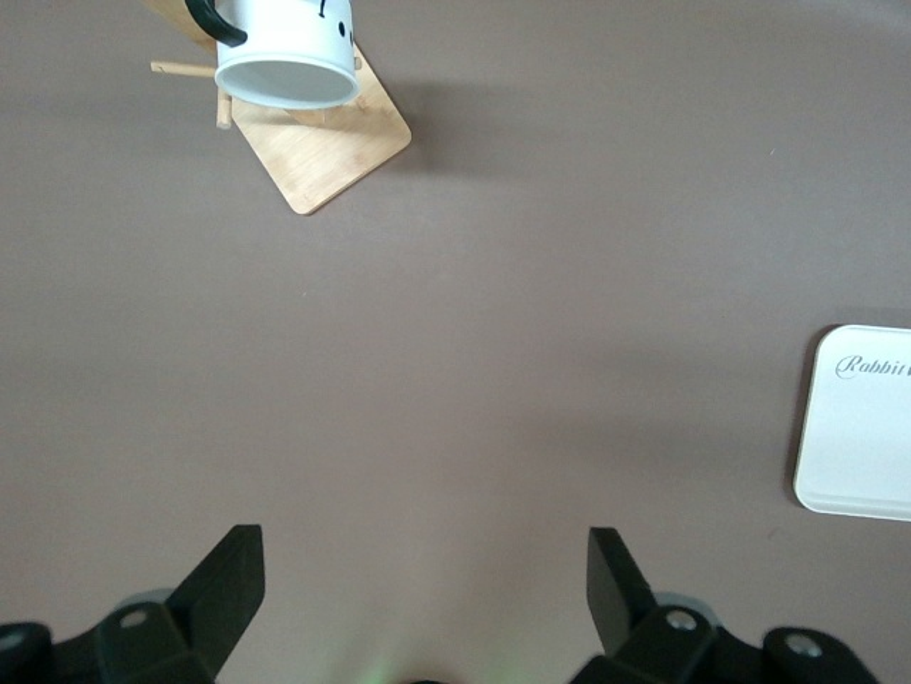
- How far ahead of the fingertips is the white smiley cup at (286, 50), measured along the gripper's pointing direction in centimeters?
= 19.2
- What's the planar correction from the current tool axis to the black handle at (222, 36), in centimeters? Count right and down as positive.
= -13.1, -23.2
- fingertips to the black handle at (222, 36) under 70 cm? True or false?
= True
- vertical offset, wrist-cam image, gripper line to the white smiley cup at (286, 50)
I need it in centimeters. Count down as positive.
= -22.9
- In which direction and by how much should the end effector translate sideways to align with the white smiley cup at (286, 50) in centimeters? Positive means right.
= -9.6
